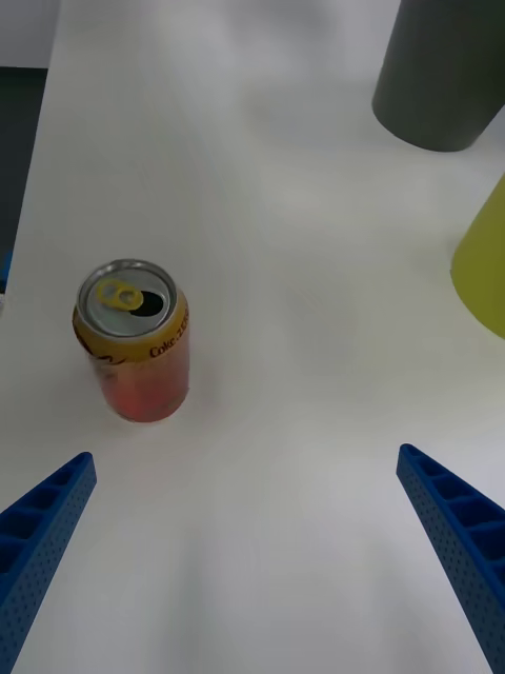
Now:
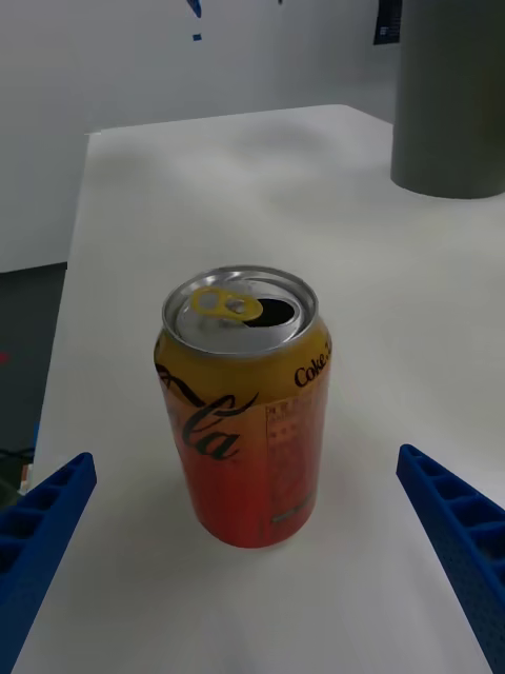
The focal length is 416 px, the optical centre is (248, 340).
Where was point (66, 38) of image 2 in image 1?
out of view
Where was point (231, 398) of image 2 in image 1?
[110, 357]
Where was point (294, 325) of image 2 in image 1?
[158, 318]
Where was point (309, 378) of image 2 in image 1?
[160, 352]
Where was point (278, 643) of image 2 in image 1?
[135, 478]
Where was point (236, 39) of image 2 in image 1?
out of view
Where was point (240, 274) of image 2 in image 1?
[141, 265]
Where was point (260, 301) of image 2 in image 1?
[143, 294]
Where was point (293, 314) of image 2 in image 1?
[161, 308]
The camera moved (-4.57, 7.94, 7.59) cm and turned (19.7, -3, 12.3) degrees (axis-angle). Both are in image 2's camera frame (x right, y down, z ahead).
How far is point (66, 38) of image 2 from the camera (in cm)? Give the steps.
Same point in image 1: out of view, so can't triangulate
Depth by eye ≈ 156.2 cm
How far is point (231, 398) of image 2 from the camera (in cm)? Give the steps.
Same point in image 1: (110, 357)
Lens distortion: small
With the camera's turn undone = (110, 357) rotated by (-19.7, 3, -12.3) degrees = (146, 536)
Disparity in y = 536 - 398 = 138 px
Pixels from centre = 536 - 340 = 196 px
Depth = (focal length · move down - pixels from centre · move ahead) / disparity = (416 · 7.94 - 196 · 7.59) / 138 = (3303.04 - 1487.64) / 138 = 1815.4 / 138 = 13.2 cm
